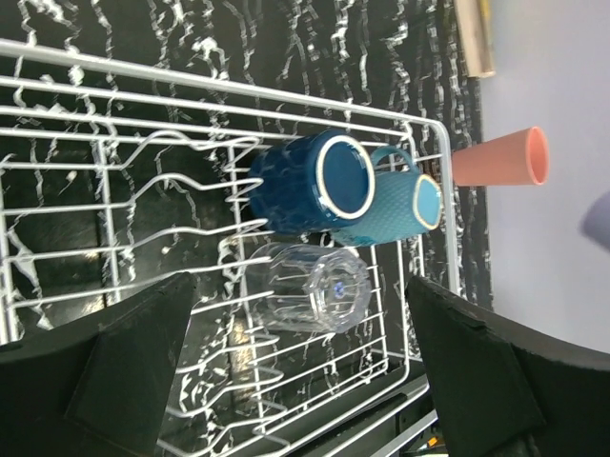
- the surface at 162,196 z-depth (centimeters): 31.7
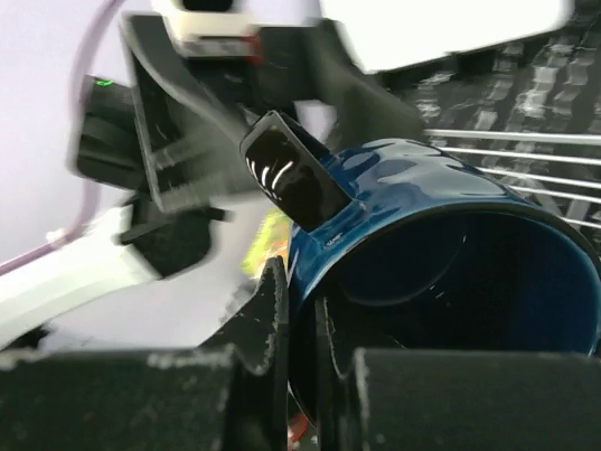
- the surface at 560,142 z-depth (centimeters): 44.3
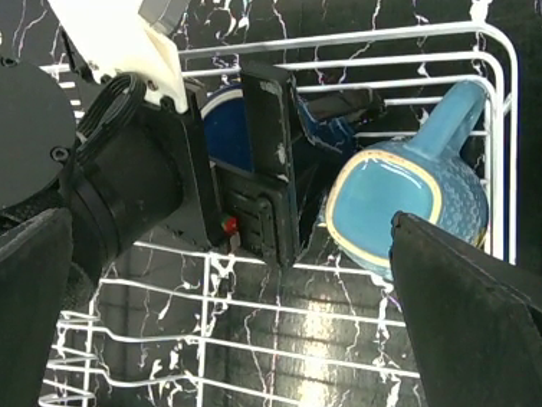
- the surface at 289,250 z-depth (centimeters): 26.9
